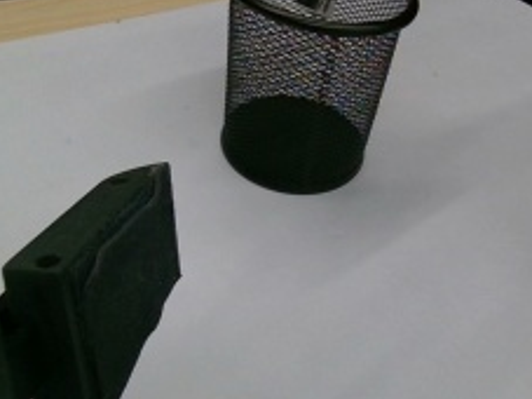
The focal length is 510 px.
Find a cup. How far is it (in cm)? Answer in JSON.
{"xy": [308, 57], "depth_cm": 21.6}
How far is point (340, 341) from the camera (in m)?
0.21
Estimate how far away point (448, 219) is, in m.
0.28
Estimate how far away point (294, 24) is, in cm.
20.4
